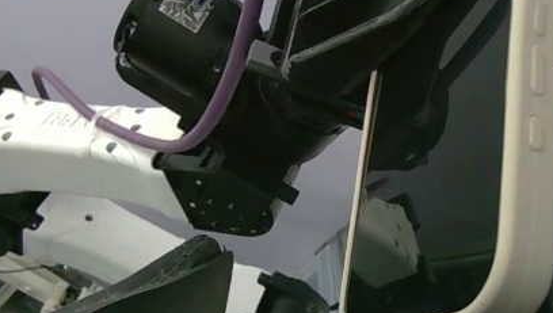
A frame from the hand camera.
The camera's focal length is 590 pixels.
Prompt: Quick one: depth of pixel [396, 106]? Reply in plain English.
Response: Pixel [396, 106] sits about 15.4 centimetres away.

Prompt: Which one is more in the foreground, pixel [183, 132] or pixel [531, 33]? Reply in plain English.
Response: Pixel [531, 33], it seems.

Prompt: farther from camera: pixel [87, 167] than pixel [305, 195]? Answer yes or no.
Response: No.

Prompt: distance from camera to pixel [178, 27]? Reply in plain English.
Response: Its depth is about 28.7 centimetres.

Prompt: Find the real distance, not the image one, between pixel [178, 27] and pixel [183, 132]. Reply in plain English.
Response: I get 7.6 centimetres.

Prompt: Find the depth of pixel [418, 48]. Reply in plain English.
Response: It's 15.0 centimetres away.

